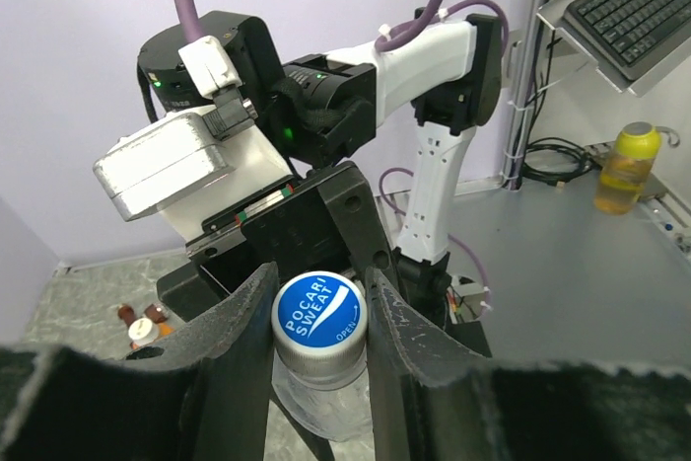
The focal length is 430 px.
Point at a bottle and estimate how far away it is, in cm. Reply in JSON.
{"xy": [630, 162], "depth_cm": 74.3}
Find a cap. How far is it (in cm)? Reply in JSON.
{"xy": [318, 310], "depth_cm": 10.1}
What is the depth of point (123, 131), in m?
0.755
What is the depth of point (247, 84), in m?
0.234
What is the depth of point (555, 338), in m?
0.658
